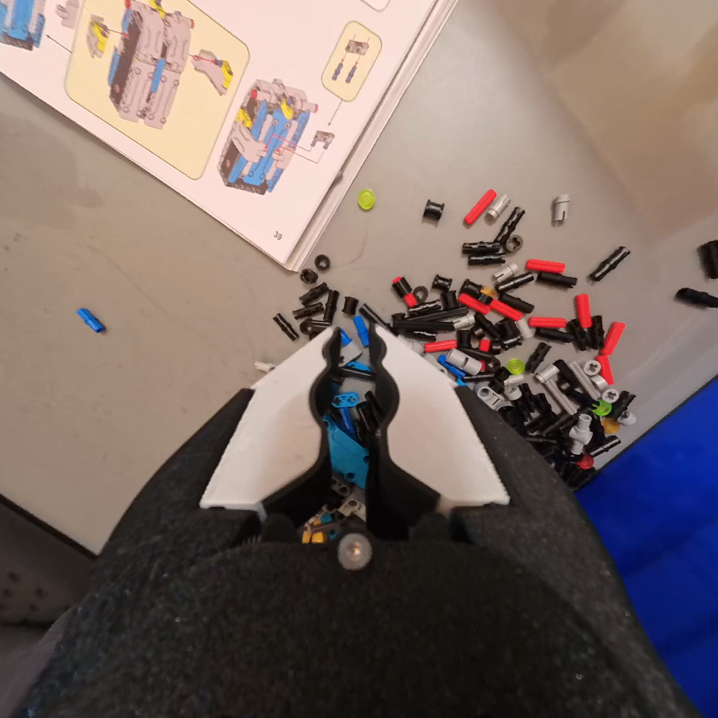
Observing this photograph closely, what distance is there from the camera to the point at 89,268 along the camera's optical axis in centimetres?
16.8

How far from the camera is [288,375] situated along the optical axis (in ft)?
0.33

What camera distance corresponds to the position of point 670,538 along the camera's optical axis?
0.388ft

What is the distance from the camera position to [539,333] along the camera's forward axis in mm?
147

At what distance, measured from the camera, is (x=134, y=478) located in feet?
0.68

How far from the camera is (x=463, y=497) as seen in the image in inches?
2.52

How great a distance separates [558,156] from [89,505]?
1.153 feet

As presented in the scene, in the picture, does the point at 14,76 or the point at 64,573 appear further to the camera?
the point at 64,573

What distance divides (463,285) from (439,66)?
0.09 m

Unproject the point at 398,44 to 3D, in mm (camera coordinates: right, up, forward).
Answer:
(16, 127, 121)

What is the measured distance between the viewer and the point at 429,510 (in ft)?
0.21

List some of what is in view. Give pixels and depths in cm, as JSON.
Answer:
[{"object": "single blue pin", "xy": [90, 320], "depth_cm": 17.2}]

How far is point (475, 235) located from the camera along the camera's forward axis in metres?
0.14

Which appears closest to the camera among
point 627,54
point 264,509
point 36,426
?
point 264,509

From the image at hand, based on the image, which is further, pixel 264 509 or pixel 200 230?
pixel 200 230

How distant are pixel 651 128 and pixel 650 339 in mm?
90

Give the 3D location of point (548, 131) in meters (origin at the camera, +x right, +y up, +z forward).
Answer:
(0.080, 0.096, 0.127)

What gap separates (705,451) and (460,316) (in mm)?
116
